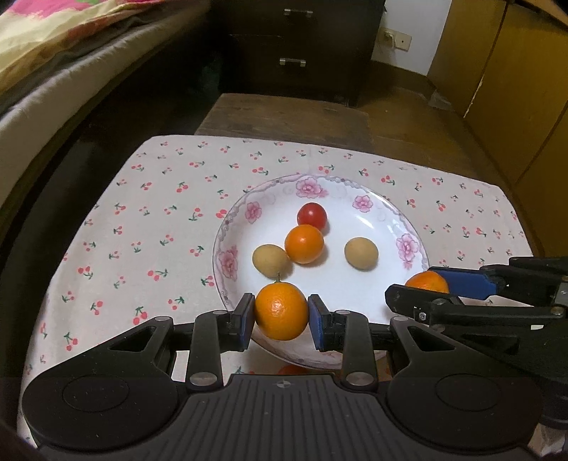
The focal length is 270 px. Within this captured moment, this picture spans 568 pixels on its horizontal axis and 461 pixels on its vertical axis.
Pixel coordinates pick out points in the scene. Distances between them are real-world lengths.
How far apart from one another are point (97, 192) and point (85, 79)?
161 millimetres

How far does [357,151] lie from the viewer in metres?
0.362

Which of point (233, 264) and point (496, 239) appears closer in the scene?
point (233, 264)

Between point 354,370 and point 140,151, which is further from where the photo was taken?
point 140,151

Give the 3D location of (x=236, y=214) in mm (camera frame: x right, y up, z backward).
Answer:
(-41, 22, -228)

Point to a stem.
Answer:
[278,277]

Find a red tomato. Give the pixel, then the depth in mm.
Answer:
[311,216], 236 mm

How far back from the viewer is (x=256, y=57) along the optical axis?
30.53 inches

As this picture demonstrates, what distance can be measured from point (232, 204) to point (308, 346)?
0.164m

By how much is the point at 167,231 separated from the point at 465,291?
0.856 feet

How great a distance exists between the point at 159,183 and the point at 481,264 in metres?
0.396

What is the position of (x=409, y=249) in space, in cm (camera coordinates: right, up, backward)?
(11.7, -1.0, -22.8)

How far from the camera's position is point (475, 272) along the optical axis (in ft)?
0.443

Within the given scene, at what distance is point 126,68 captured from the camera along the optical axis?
12.56 inches

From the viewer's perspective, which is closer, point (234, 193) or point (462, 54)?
point (234, 193)

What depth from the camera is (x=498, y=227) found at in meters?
0.287

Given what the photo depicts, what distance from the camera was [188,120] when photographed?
2.079 feet

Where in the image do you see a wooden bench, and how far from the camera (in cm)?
(284, 117), 39.7 cm

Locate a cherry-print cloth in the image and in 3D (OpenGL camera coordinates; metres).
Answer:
(149, 213), at (-0.143, 0.028, -0.258)

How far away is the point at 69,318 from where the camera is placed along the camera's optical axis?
176 mm

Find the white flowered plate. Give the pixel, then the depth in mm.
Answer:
(408, 227), 234 mm

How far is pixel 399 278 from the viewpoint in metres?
0.224
